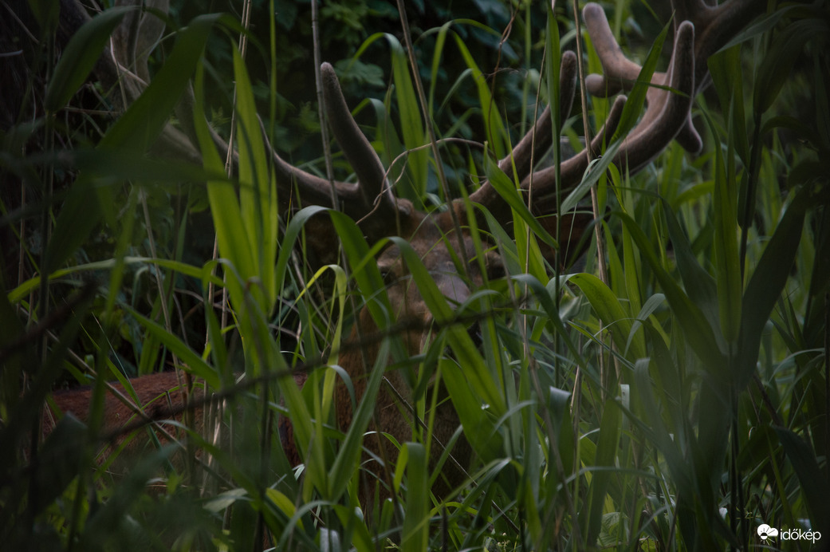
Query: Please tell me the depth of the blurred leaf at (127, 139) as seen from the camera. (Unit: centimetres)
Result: 80.8 cm.
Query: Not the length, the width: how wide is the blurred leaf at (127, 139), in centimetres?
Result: 4.0 cm.
